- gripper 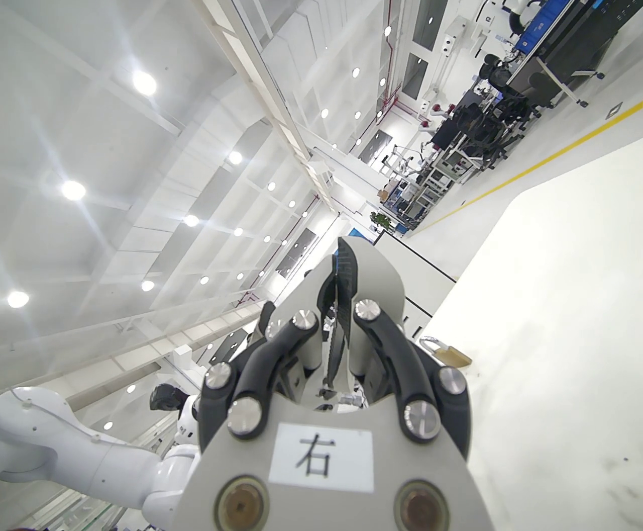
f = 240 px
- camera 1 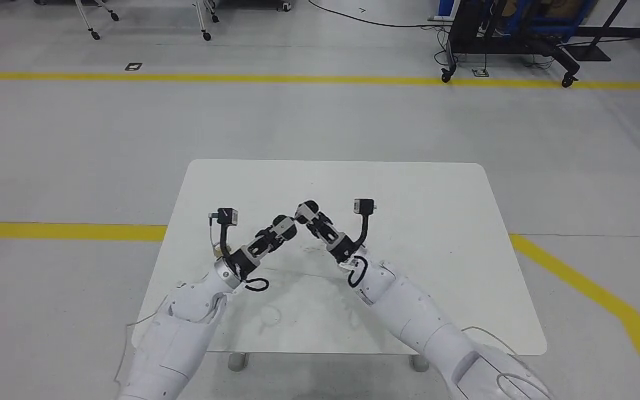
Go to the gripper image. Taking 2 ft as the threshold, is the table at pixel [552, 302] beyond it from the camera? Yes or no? No
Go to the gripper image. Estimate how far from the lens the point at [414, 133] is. 19.8 ft
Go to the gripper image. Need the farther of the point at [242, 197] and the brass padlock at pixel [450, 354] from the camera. The point at [242, 197]
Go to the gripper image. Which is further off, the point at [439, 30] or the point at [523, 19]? The point at [439, 30]
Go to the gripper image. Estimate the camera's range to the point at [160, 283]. 13.2 ft
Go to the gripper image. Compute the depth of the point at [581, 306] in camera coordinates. 0.7 ft
